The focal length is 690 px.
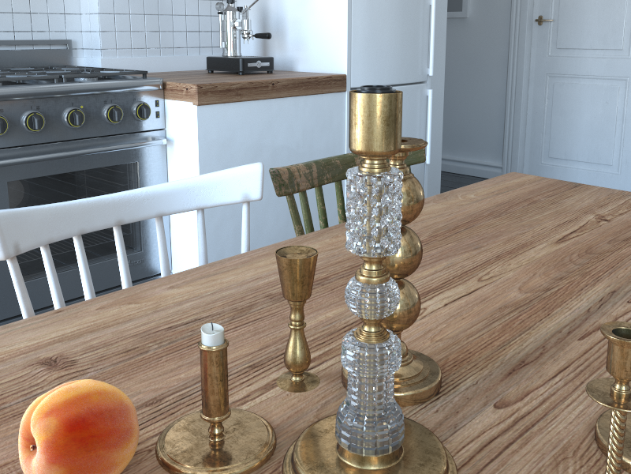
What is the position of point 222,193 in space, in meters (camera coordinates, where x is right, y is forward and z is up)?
(-0.15, 1.14, 0.07)

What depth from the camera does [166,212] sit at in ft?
3.66

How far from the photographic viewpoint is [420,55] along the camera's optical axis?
10.5 feet

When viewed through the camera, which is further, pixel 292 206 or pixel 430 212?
pixel 430 212

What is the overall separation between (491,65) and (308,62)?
2285mm

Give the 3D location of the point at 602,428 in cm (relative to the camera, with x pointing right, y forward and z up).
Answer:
(25, 62, -16)

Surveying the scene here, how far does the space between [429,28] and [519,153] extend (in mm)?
1865

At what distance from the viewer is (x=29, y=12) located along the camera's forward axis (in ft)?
8.82

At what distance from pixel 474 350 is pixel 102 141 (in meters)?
1.83

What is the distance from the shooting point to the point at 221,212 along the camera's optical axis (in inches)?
99.6

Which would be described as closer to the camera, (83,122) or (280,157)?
(83,122)

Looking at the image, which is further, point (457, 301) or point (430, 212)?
point (430, 212)

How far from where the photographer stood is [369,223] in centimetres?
49

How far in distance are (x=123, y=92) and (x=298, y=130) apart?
712 millimetres

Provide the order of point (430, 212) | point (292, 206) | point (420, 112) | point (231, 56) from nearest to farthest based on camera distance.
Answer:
1. point (292, 206)
2. point (430, 212)
3. point (231, 56)
4. point (420, 112)

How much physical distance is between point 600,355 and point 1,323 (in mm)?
1935

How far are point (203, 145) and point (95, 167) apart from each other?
1.21 feet

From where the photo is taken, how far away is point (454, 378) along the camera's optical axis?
2.37 ft

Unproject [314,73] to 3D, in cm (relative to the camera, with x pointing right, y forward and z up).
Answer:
(-1, 295, 70)

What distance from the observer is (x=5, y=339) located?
798mm

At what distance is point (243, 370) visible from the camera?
29.0 inches

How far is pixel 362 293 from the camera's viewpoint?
1.68ft

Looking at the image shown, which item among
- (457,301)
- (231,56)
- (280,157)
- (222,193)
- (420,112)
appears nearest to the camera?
(457,301)
